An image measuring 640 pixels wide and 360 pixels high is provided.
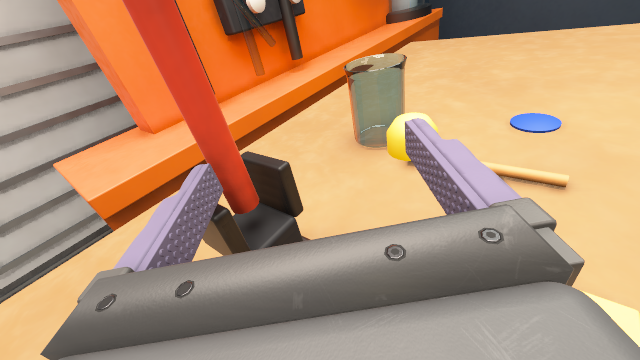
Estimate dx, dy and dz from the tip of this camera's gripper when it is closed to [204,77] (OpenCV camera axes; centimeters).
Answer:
(-5.8, -4.5, -0.4)

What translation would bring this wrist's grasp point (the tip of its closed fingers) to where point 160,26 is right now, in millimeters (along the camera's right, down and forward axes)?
(-69, -60, -27)

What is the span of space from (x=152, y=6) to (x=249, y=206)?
12.5 cm

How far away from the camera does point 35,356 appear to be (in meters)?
0.290

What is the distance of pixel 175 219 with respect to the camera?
11.2 centimetres

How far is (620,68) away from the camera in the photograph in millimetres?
574

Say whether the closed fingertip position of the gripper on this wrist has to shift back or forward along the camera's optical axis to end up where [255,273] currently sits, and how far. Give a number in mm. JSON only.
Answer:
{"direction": "back", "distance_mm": 90}

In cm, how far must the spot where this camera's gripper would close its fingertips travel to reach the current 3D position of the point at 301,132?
49.2

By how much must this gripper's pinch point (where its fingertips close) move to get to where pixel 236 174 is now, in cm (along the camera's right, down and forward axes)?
(-4.9, 0.9, 2.5)

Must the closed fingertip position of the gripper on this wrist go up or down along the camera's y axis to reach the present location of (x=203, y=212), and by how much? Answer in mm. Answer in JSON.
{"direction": "down", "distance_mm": 29}

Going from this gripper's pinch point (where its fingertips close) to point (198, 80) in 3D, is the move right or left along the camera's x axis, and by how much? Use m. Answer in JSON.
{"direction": "left", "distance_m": 0.060}

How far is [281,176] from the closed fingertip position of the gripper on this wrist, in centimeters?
4.6

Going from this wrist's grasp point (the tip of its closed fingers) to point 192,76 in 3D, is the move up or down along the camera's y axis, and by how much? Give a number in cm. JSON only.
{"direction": "up", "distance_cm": 4.2}

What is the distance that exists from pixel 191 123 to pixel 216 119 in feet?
0.046

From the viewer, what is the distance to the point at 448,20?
2.651 metres

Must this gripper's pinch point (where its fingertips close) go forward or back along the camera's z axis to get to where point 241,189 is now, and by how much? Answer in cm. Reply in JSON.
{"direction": "forward", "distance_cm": 3.2}

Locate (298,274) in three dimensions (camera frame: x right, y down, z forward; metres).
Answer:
(-0.005, 0.021, 0.060)

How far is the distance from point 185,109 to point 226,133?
26 millimetres

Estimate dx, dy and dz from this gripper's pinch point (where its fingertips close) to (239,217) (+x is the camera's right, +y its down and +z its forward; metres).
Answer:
(-0.062, 0.045, 0.071)

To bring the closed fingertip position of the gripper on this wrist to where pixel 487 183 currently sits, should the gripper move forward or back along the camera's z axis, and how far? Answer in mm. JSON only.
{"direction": "back", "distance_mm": 64}
